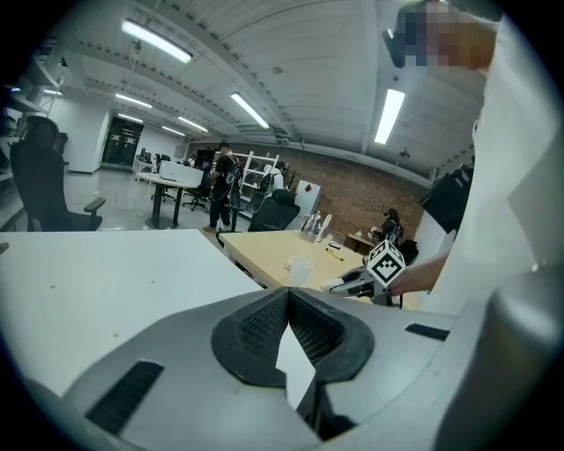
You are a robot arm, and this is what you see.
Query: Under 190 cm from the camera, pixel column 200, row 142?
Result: no
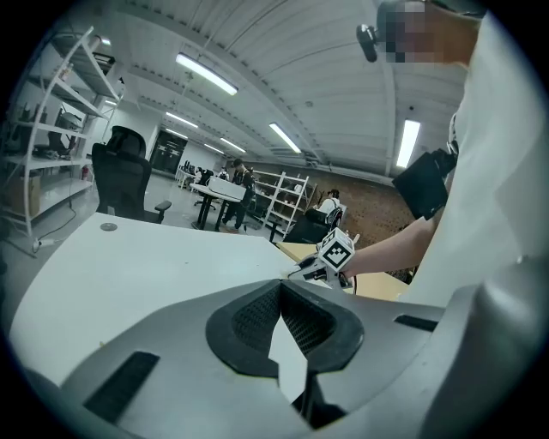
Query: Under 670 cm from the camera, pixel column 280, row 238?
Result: yes
